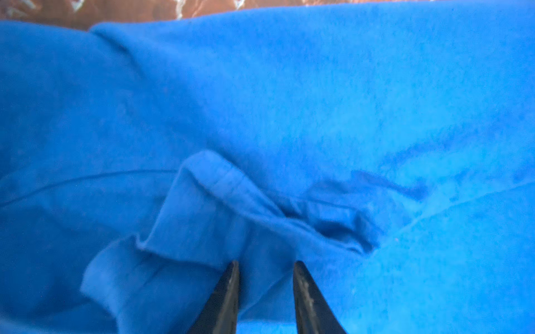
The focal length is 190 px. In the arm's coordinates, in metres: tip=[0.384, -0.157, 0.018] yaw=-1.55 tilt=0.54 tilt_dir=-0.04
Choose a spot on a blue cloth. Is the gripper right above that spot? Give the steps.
Blue cloth: at (326, 136)
Spot straight below the gripper: (264, 274)
Offset right in the picture ≈ 0.032 m
Offset up in the picture ≈ 0.065 m
Picture right, in the arm's axes = (cos(yaw), sin(yaw)) = (cos(-1.55), sin(-1.55)) = (0.021, -1.000)
Picture up, in the arm's axes = (-sin(yaw), cos(yaw)) = (1.000, 0.021)
Move = offset right × picture right + offset up × picture up = 0.032 × (0.021, -1.000) + 0.065 × (1.000, 0.021) = (0.066, -0.031) m
Target = tip + move = (0.384, -0.157) + (0.066, -0.031) = (0.450, -0.188) m
Length of the move = √(0.066² + (-0.031)²) = 0.073 m
Lined up (within 0.02 m)? 0.073 ≥ 0.02, so no
